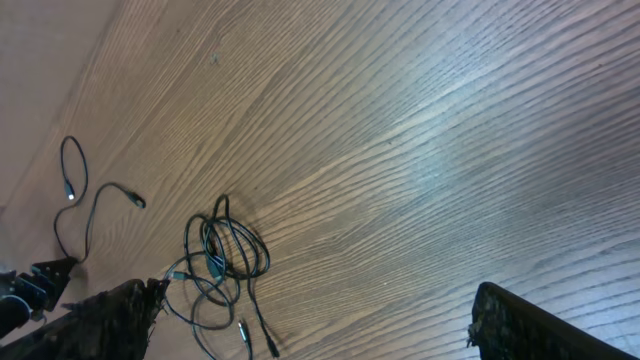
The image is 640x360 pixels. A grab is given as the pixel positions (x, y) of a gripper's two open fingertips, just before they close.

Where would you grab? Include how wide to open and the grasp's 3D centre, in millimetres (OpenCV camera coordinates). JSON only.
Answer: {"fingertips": [[202, 257], [238, 271]], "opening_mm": 70, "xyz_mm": [-141, 124, 468]}

